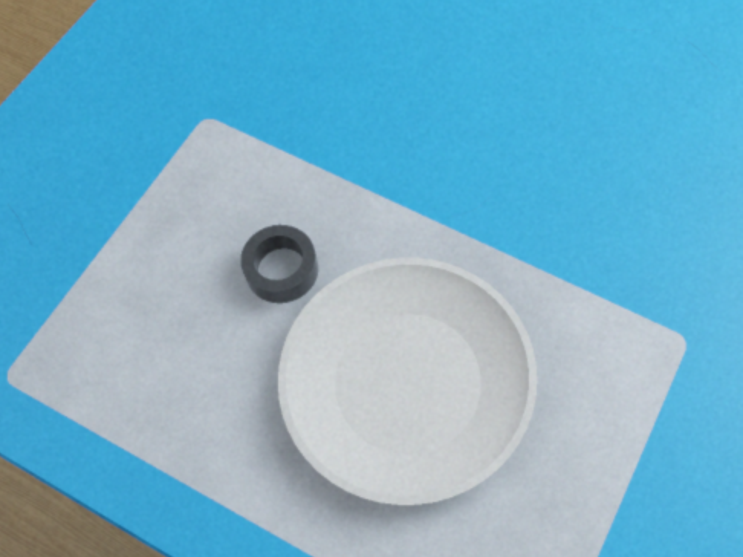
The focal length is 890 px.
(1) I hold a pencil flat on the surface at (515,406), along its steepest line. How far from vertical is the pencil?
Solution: 56°
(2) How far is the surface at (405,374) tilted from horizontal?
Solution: 0°
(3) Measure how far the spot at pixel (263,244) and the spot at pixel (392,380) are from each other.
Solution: 0.12 m
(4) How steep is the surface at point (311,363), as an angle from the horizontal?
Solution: 27°
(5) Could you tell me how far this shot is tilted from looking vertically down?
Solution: 26°
